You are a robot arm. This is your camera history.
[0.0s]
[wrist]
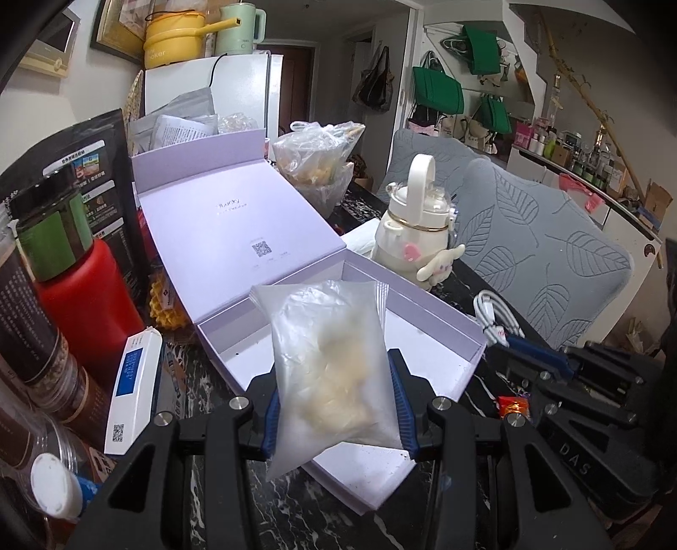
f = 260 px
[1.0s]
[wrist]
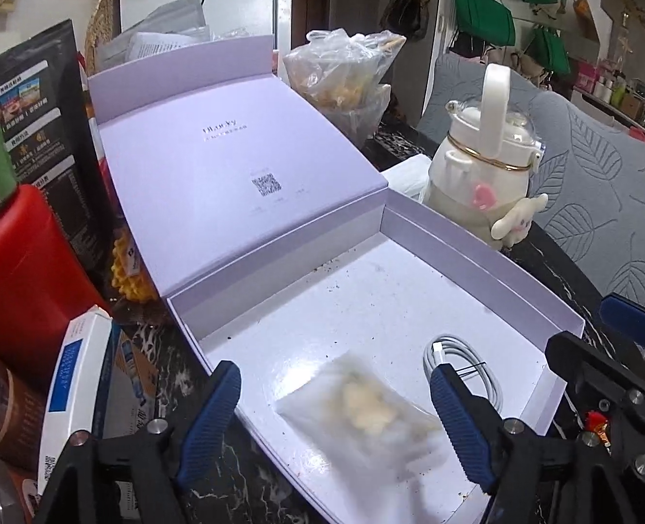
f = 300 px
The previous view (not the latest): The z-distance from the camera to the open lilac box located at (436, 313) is 29.4 centimeters.
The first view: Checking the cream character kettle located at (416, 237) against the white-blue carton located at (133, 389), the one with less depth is the white-blue carton.
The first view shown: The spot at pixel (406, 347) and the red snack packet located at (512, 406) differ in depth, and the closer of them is the red snack packet located at (512, 406).
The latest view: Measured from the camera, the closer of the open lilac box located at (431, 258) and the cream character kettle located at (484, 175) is the cream character kettle.
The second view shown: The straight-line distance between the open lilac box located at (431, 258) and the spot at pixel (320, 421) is 18.1 centimeters.
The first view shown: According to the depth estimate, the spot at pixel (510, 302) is 44.7 centimeters from the camera.
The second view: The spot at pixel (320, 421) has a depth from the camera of 17.1 centimeters.
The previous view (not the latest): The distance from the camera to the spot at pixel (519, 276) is 43.5 centimeters.
